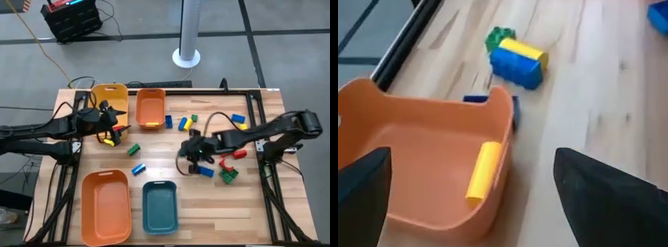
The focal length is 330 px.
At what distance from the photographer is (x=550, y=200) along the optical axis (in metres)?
0.315

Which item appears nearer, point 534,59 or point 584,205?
point 584,205

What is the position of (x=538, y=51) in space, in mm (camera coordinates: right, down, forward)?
(41, -87, 401)

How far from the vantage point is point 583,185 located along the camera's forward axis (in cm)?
9.5

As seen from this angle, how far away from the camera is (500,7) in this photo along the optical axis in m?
0.523

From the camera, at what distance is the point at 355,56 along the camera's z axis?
196.1 cm

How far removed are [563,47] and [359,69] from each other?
173.5 cm

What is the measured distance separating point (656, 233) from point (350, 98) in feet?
1.143

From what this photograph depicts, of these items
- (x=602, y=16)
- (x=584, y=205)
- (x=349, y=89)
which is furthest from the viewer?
(x=602, y=16)

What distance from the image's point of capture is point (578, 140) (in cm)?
35.1

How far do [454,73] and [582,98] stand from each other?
172 mm

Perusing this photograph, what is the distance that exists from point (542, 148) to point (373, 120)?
0.658 ft

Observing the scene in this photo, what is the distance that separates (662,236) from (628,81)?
34.3 centimetres

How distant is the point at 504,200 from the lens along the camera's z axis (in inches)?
12.64

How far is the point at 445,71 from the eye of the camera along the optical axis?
45.1cm

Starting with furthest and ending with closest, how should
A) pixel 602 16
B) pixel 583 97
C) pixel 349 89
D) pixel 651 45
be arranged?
pixel 602 16 > pixel 651 45 > pixel 583 97 > pixel 349 89

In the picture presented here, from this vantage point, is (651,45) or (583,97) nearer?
(583,97)

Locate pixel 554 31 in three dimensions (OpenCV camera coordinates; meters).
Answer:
(0.069, -0.129, 0.465)

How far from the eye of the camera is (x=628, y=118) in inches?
14.10

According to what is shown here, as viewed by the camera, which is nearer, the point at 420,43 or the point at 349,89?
the point at 349,89

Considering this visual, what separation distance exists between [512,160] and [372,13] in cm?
231.5

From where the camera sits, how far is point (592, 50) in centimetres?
42.8

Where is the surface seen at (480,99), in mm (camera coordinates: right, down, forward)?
(-26, -28, 372)
